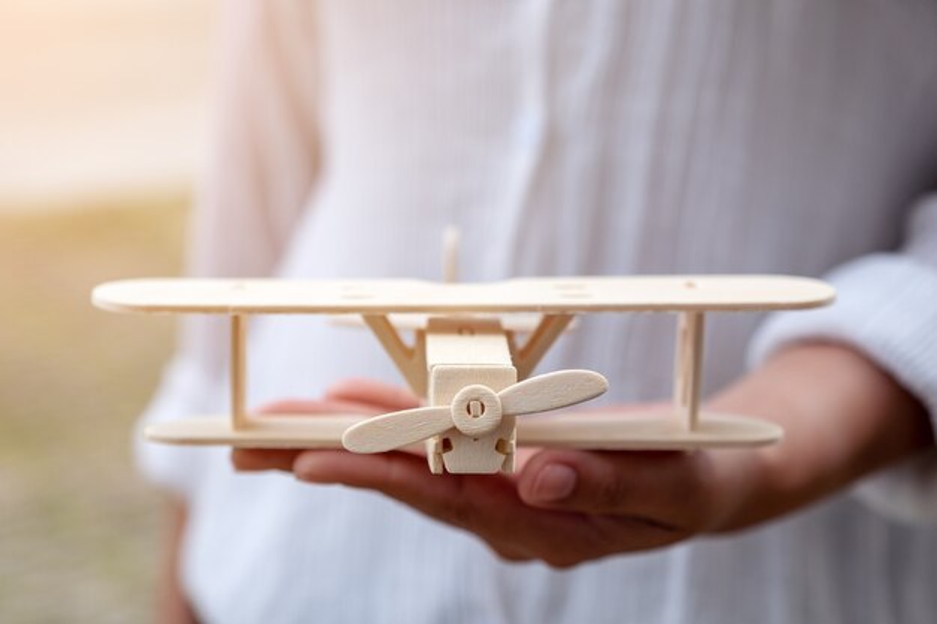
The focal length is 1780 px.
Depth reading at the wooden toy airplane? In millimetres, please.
500

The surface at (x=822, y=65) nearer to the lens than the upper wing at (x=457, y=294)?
no

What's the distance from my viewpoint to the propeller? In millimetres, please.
487

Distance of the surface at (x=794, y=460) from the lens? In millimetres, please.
604

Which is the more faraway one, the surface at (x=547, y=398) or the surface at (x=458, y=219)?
surface at (x=458, y=219)

